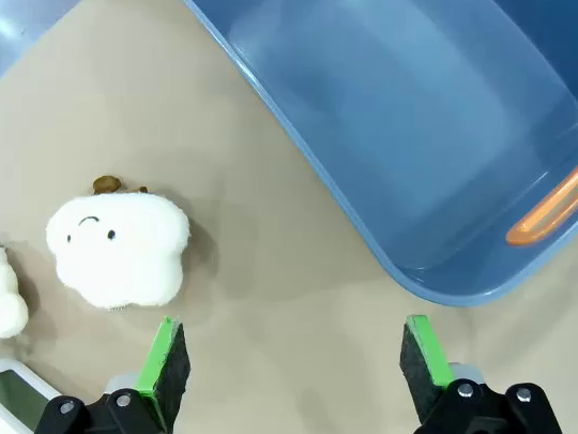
Q: The white digital clock located at 3,408 — depth? Answer in a sentence.
A: The depth is 18.5 centimeters.
Q: I wonder if point 39,343 is further away from the camera than point 521,201. Answer yes or no.
A: Yes
Q: Point 19,242 or point 498,368, farther from camera? Tell me briefly.
A: Point 19,242, I'd say.
Q: Straight-line distance, the white digital clock located at 3,408 to point 468,139? Tell me briefly.
A: Just about 34.8 centimeters.
Q: Distance from point 64,236 to point 19,242? Tell me briefly.
A: About 9.3 centimeters.
Q: Guess how far point 64,236 is from the lens. Answer in a sentence.
A: It's about 21.1 centimeters away.
Q: what is distance between point 521,201 and point 498,368
Answer in a sentence.
A: It's about 10.4 centimeters.
Q: dist point 131,267 to point 39,343? Tell me briefly.
A: Looks like 13.6 centimeters.
